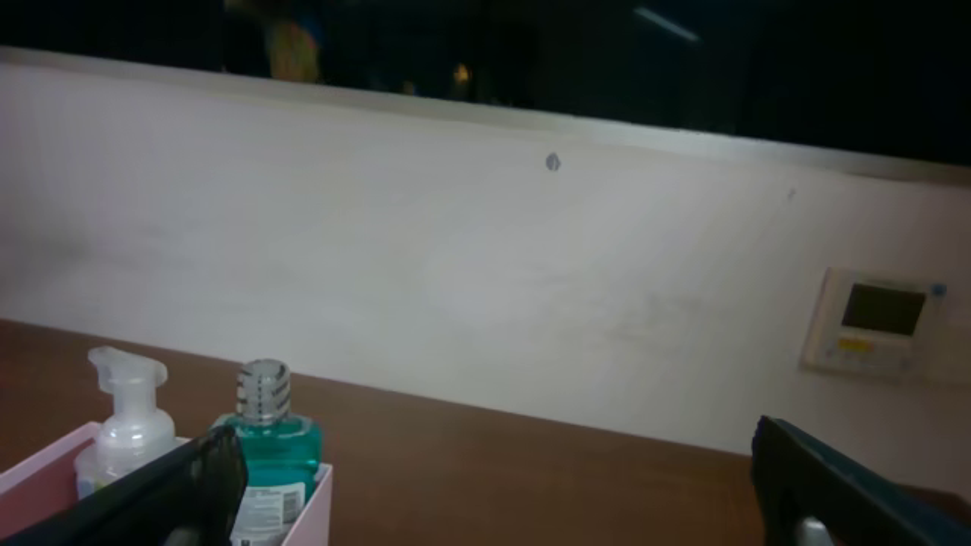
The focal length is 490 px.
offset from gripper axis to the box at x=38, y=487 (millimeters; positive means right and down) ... [-303, 202]
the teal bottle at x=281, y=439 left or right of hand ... left
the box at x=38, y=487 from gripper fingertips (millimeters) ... 401
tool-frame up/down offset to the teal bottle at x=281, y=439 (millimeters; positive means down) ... 162
